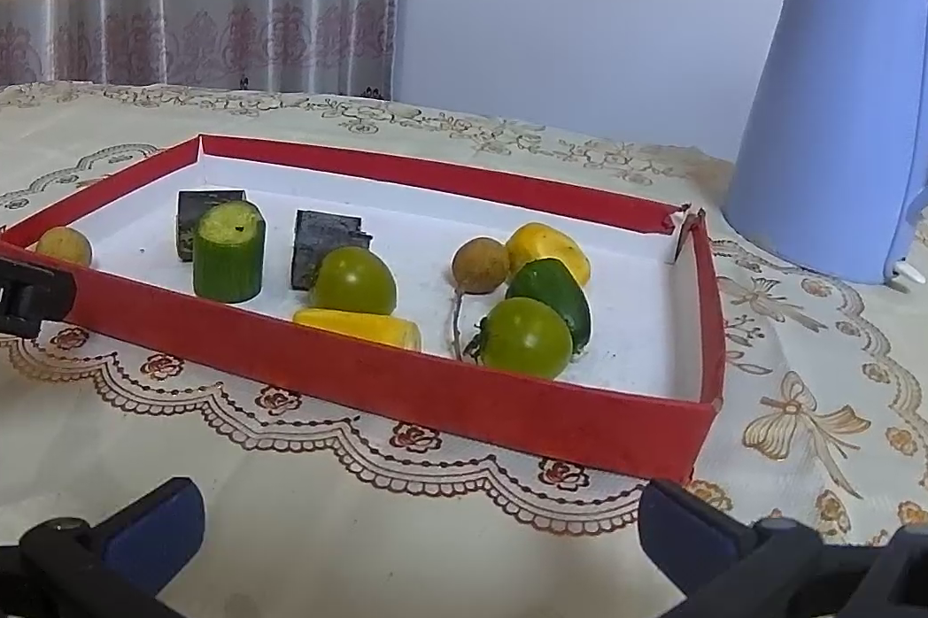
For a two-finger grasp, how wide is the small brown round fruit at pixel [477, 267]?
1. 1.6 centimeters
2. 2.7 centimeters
2
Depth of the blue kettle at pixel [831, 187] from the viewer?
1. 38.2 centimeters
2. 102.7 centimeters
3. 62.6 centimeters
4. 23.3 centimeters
1
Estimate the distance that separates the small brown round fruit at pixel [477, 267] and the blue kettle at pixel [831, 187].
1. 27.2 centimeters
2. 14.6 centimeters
1
